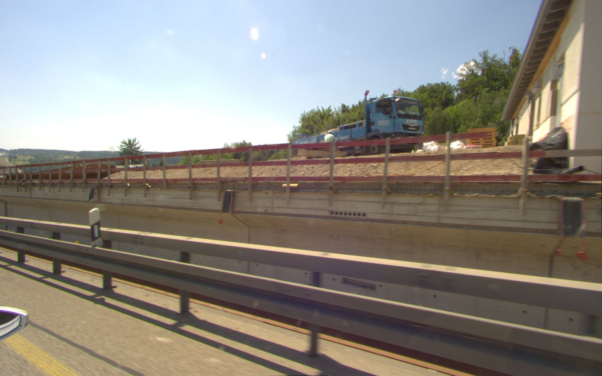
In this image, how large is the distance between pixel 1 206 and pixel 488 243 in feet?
133

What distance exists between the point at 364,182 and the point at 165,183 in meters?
9.21

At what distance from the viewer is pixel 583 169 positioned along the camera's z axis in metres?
6.20

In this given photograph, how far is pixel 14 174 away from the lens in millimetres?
25670

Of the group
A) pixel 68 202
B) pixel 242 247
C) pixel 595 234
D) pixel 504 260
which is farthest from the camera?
pixel 68 202

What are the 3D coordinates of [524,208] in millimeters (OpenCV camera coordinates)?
(5129, 335, 7093)

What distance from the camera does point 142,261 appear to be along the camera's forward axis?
17.1 metres

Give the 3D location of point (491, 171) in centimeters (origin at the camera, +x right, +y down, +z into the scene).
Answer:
(503, -56, 816)

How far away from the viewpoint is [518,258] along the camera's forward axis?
26.8ft

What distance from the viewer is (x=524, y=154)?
8626 mm

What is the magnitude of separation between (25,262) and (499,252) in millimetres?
11818

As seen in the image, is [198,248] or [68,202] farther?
[68,202]

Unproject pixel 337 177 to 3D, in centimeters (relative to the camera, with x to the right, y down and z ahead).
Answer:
(127, -54, 1092)

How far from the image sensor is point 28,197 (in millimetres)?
23062

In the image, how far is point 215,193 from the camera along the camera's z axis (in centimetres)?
1236

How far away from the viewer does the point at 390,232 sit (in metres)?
9.27

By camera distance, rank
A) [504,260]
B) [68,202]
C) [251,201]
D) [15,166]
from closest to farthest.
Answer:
[504,260] → [251,201] → [68,202] → [15,166]

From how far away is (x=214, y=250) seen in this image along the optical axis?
46.1 ft

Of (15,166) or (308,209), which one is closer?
(308,209)

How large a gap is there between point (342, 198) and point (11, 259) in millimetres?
8646

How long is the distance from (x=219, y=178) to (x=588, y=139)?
35.8 ft

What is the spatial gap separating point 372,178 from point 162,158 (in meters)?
9.75

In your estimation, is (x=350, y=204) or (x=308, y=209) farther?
(x=308, y=209)
